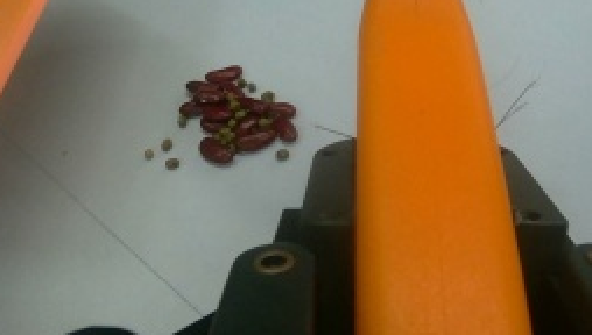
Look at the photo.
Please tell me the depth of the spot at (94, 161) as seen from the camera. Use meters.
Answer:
0.232
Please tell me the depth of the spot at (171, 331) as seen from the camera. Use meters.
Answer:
0.183
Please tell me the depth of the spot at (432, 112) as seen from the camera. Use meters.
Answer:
0.085
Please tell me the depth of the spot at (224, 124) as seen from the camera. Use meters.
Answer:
0.224
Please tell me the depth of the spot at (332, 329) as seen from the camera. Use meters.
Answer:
0.080
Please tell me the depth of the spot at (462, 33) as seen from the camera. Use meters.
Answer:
0.095
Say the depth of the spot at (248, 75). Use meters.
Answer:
0.245
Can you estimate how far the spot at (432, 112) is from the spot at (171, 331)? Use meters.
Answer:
0.135
